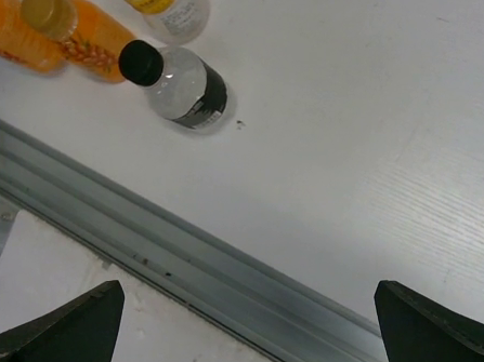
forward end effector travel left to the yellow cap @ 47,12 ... 30 cm
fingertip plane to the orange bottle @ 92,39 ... 32 cm
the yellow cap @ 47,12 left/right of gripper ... left
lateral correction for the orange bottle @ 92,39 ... left
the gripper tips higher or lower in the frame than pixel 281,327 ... higher
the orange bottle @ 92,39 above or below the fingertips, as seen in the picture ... above
